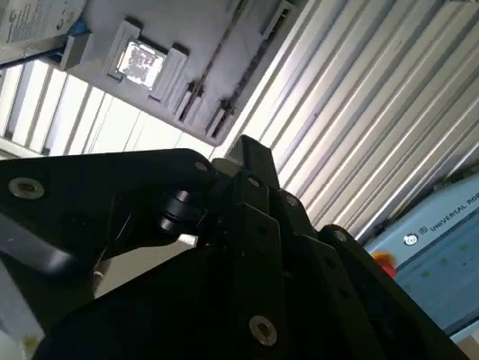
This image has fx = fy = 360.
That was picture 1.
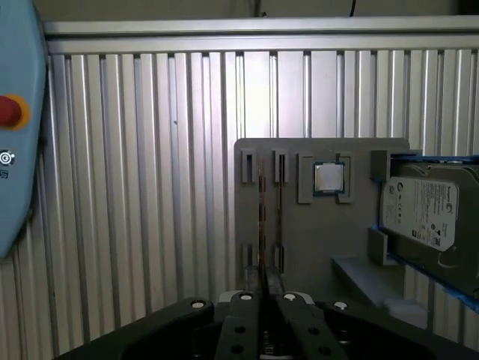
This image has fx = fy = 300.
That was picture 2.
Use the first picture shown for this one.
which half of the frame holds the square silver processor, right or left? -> left
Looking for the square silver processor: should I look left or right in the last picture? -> right
